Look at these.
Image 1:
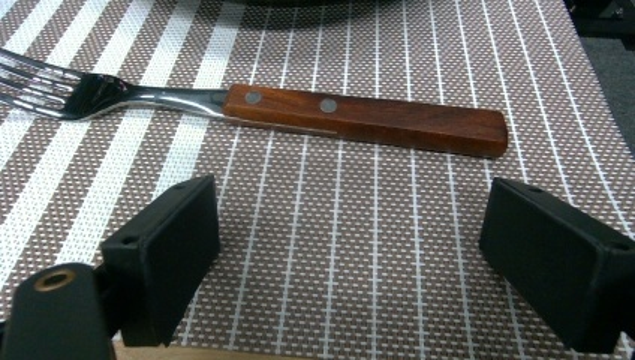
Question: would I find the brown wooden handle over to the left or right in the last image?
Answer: right

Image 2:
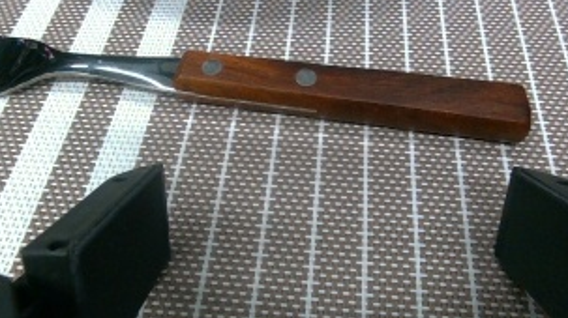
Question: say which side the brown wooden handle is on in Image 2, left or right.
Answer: right

